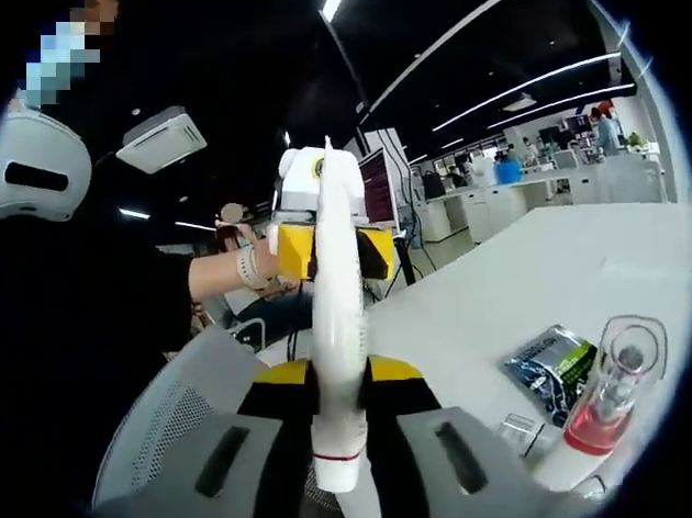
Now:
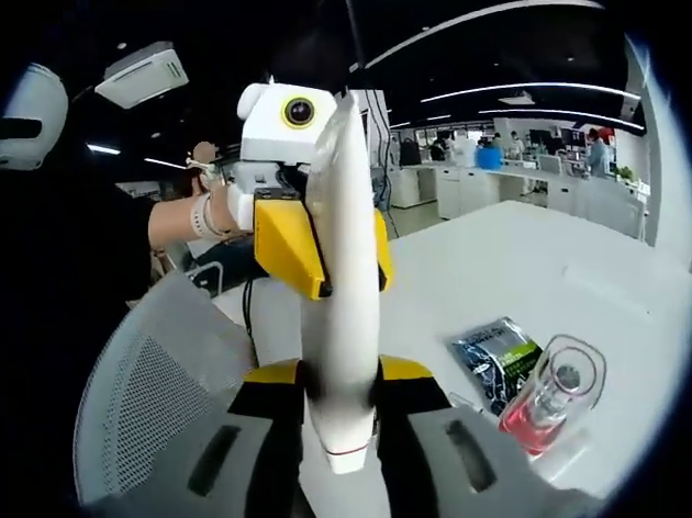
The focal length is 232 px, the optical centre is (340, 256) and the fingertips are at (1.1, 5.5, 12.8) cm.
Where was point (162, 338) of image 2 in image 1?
[201, 389]
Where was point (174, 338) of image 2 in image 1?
[214, 388]
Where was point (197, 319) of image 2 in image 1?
[239, 370]
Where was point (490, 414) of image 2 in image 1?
[551, 426]
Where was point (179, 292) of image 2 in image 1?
[219, 344]
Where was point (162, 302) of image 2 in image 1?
[201, 352]
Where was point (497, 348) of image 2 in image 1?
[551, 358]
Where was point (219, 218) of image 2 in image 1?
[262, 265]
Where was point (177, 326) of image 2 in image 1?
[218, 377]
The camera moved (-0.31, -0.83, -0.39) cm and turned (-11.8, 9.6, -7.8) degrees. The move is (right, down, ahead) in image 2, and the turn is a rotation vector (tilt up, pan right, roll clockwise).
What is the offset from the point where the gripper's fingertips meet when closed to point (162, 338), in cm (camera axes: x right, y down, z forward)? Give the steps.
In image 1: (201, 389)
Lens distortion: too large to triangulate
Estimated depth ~ 18.7 cm
Right of the camera ~ -19.6 cm
Down from the camera ~ 9.1 cm
Offset = (right, down, depth) - fingertips = (-19.6, 9.1, 18.7) - (1.1, 5.5, 12.8) = (-20.7, 3.6, 5.9) cm
Between the fingers? no
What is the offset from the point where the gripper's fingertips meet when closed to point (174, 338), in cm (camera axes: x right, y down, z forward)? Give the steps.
In image 1: (214, 388)
Lens distortion: too large to triangulate
Estimated depth ~ 20.3 cm
Right of the camera ~ -19.0 cm
Down from the camera ~ 9.5 cm
Offset = (right, down, depth) - fingertips = (-19.0, 9.5, 20.3) - (1.1, 5.5, 12.8) = (-20.1, 4.0, 7.5) cm
Between the fingers? no
